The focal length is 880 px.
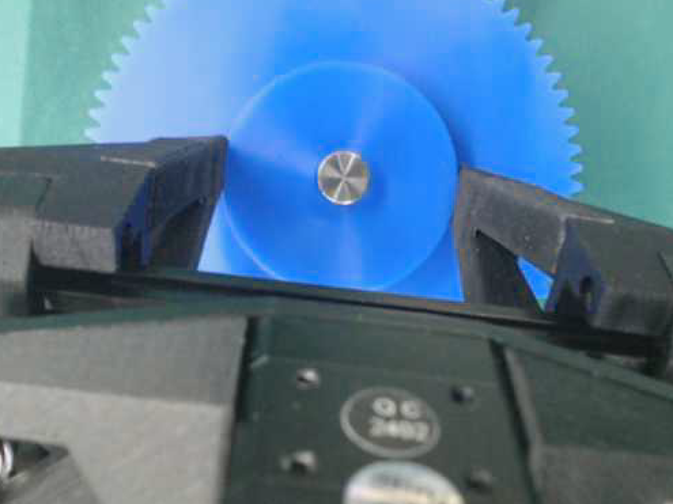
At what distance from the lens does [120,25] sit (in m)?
0.27

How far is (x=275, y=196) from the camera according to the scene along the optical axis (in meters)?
0.18

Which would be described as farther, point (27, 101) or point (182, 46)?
point (27, 101)

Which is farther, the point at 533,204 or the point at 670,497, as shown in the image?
the point at 533,204

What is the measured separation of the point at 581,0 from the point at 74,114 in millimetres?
159

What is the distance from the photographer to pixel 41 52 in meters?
0.27

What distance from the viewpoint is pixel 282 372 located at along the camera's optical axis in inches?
3.49

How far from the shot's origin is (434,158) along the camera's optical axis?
17.7cm

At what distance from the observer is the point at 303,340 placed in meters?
0.09

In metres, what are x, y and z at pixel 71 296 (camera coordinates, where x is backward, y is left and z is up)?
(-0.119, 0.035, -0.006)

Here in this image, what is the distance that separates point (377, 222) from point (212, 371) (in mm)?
94

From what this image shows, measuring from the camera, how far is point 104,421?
0.278ft

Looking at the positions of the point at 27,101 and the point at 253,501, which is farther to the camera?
the point at 27,101

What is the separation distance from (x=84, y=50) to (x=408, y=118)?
5.32 inches

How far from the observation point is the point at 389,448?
8.0 cm

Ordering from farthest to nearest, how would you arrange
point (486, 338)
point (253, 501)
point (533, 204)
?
point (533, 204), point (486, 338), point (253, 501)

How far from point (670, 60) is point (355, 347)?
215mm

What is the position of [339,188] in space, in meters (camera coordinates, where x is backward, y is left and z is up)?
(-0.177, -0.001, 0.013)

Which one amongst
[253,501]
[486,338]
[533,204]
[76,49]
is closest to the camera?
[253,501]

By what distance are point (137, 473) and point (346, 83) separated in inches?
4.23

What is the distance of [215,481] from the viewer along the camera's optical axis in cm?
8.1

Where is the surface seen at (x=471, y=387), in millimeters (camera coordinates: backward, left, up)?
(-89, -14, -14)

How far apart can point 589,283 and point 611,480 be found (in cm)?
4.7
